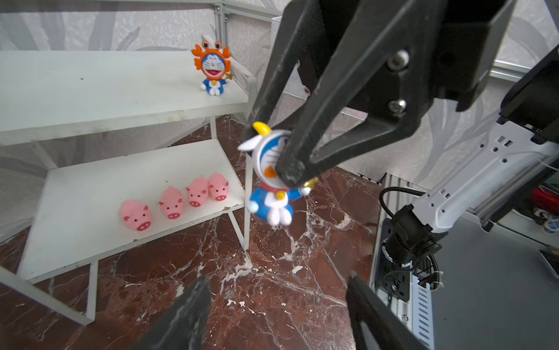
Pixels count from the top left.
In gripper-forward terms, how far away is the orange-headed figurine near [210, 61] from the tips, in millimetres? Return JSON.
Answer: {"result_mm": 180}
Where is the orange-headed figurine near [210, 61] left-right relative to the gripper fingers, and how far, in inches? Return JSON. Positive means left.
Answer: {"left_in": 2.8}
